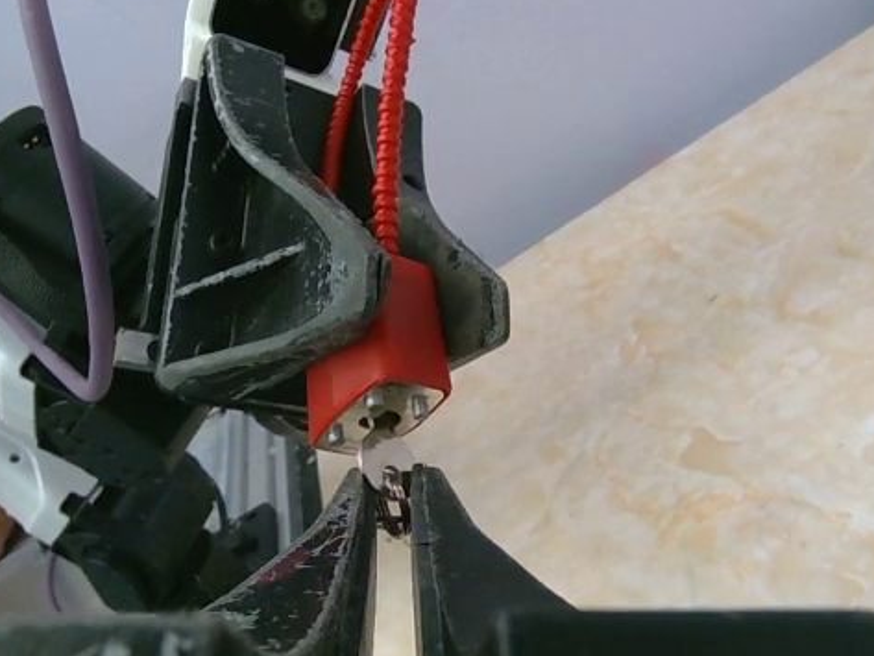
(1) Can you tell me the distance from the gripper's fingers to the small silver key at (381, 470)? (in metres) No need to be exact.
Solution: Around 0.01 metres, I'd say.
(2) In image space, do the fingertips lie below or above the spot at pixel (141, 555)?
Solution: In the shot, the fingertips are above the spot at pixel (141, 555).
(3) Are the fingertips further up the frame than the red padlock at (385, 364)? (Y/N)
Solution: N.
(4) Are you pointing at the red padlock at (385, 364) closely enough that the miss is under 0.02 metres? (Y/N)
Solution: N.
